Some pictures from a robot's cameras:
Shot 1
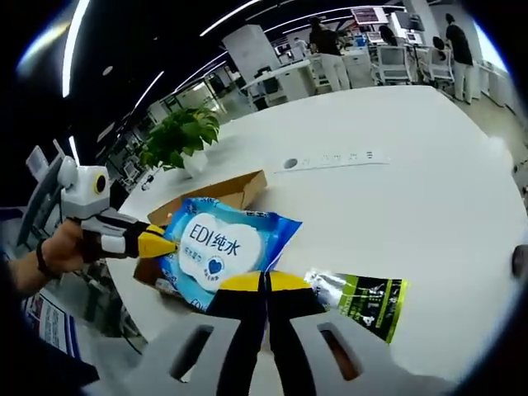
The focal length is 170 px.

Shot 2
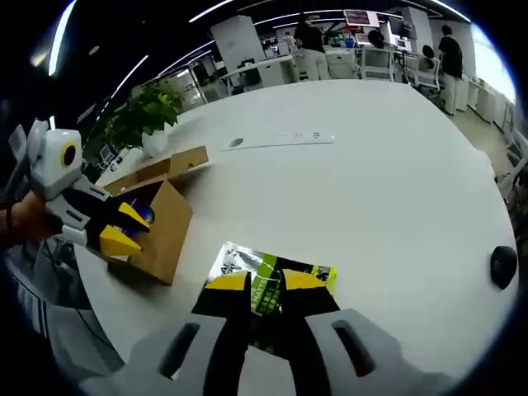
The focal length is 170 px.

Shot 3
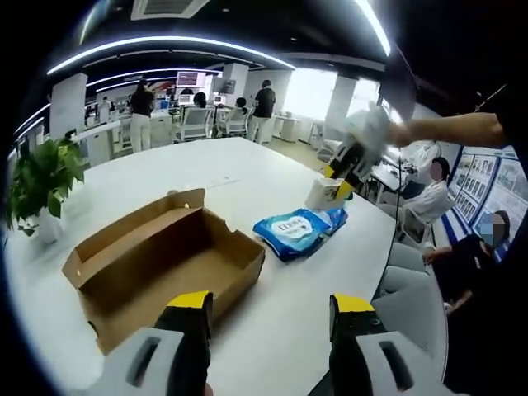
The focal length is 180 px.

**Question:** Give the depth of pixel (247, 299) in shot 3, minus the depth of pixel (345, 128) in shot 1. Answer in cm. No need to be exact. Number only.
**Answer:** -19

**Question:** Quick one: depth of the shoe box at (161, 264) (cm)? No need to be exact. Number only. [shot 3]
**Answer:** 28

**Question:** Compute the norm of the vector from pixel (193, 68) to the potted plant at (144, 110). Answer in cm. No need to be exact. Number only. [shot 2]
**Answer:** 610

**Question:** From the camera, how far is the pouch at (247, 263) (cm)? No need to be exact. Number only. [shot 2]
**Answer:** 22

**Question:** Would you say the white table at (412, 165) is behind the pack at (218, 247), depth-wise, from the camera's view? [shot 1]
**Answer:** yes

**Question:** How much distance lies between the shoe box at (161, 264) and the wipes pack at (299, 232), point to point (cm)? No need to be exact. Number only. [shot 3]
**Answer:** 31

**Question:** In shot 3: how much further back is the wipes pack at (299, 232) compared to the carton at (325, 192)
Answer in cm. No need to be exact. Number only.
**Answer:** 9

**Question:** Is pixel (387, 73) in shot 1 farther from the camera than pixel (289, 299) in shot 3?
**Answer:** yes

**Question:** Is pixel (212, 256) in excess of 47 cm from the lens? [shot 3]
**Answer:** no

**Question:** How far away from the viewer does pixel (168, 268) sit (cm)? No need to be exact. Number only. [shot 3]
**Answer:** 29

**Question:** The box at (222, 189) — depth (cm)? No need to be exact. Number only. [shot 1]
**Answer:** 47

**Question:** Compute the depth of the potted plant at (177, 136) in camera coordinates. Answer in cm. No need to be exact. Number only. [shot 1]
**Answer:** 57

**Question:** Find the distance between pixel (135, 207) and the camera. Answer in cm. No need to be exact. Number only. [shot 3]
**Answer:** 40

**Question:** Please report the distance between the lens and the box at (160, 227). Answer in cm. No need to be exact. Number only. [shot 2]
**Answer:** 23

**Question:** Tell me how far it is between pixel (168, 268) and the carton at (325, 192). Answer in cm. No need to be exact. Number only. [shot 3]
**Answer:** 34

